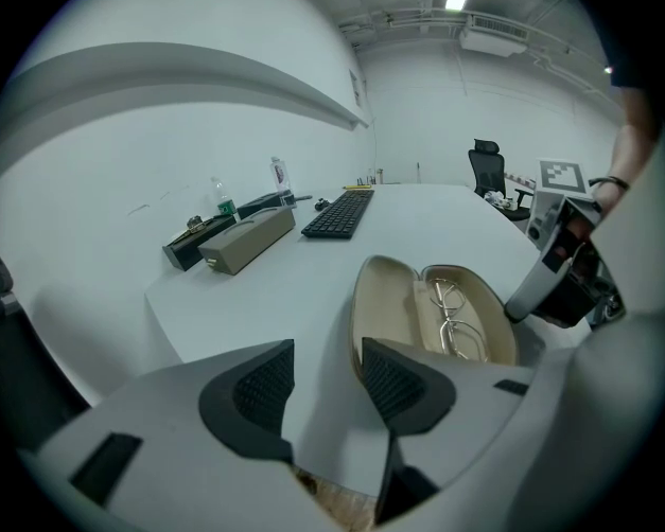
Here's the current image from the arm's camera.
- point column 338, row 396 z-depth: 11.8 centimetres.
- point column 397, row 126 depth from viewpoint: 215.0 centimetres.
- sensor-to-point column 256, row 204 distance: 59.5 centimetres.
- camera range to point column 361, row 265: 26.8 centimetres.
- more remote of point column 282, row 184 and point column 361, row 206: Point column 282, row 184.
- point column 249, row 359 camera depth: 6.7 centimetres.
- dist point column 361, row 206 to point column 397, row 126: 299.0 centimetres.
